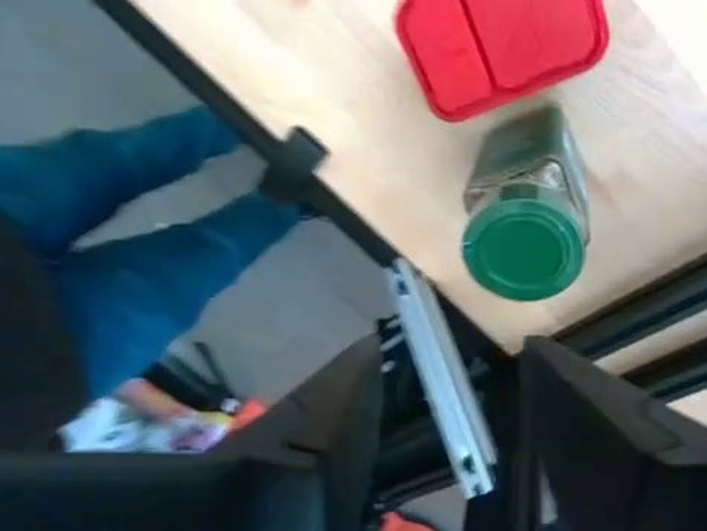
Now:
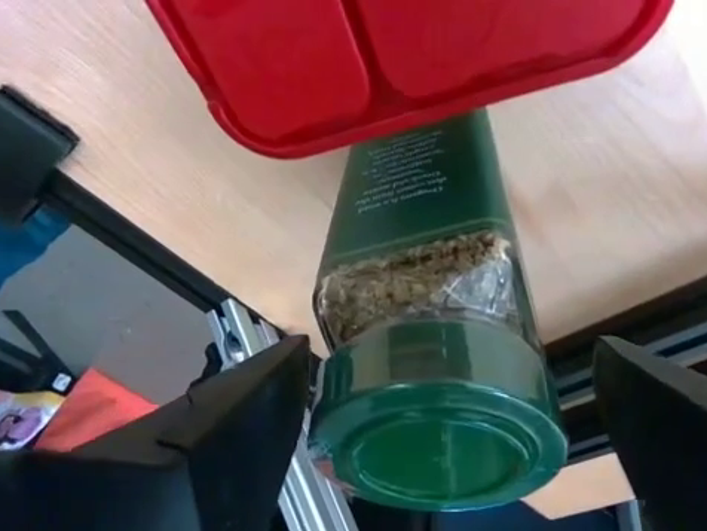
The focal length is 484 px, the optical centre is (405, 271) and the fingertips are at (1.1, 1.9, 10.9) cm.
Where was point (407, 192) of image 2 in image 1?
[514, 149]
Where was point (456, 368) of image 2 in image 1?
[530, 196]
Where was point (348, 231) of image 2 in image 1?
[485, 166]
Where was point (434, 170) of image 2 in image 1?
[527, 139]
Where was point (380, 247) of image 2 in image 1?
[500, 172]
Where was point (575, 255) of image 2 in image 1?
[636, 213]
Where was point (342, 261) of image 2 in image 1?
[480, 181]
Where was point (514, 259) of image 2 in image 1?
[563, 170]
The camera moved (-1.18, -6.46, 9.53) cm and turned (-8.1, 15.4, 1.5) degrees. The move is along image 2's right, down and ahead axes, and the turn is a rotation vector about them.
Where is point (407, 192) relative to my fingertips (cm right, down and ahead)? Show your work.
Same point in image 1: (514, 149)
Lens distortion: small
With the camera's turn undone = (514, 149) rotated by (8.1, -15.4, -1.5) degrees = (380, 75)
Shift in y = 75 - 192 = -117 px
Pixels from centre = 75 - 271 = -196 px
Depth = (focal length · move down - pixels from centre · move ahead) / shift = (484 · (-6.46) - (-196) · 9.53) / (-117) = (-3126.64 - (-1867.88)) / (-117) = -1258.76 / (-117) = 10.8 cm
Right of the camera = (x - centre x) · depth / focal length = (407 - 405) · 10.8 / 484 = 0.0 cm
Down from the camera = (y - centre y) · depth / focal length = (192 - 271) · 10.8 / 484 = -1.8 cm
From the fingertips = (right, down, depth) - fingertips = (0.0, -1.8, 10.8) - (1.1, 1.9, 10.9) = (-1.1, -3.7, -0.1) cm
Between the fingers? no
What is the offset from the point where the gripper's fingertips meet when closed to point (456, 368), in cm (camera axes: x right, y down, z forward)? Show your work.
Same point in image 1: (530, 196)
Lens distortion: small
With the camera's turn undone = (530, 196) rotated by (8.1, -15.4, -1.5) degrees = (396, 126)
Shift in y = 126 - 368 = -242 px
Pixels from centre = 126 - 271 = -145 px
Depth = (focal length · move down - pixels from centre · move ahead) / shift = (484 · (-6.46) - (-145) · 9.53) / (-242) = (-3126.64 - (-1381.85)) / (-242) = -1744.79 / (-242) = 7.2 cm
Right of the camera = (x - centre x) · depth / focal length = (456 - 405) · 7.2 / 484 = 0.8 cm
Down from the camera = (y - centre y) · depth / focal length = (368 - 271) · 7.2 / 484 = 1.4 cm
From the fingertips = (right, down, depth) - fingertips = (0.8, 1.4, 7.2) - (1.1, 1.9, 10.9) = (-0.3, -0.5, -3.7) cm
Between the fingers? maybe
